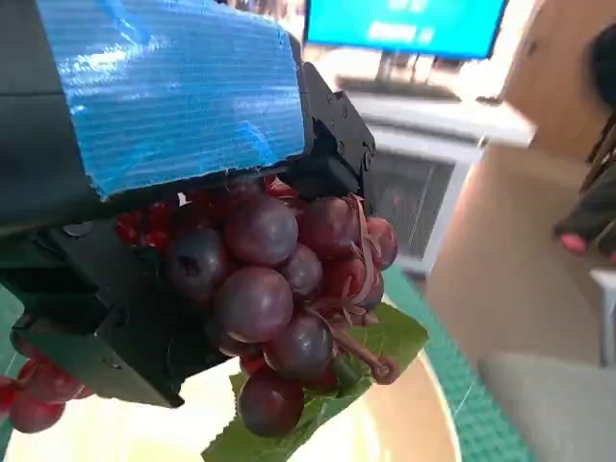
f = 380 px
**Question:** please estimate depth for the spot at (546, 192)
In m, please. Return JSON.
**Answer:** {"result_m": 2.702}

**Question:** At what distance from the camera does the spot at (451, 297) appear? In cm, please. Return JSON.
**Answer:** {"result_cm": 158.8}

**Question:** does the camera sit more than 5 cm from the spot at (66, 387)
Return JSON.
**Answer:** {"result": true}

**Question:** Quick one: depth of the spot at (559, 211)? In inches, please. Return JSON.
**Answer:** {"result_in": 96.7}

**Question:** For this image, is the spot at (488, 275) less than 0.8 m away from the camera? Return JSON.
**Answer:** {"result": false}

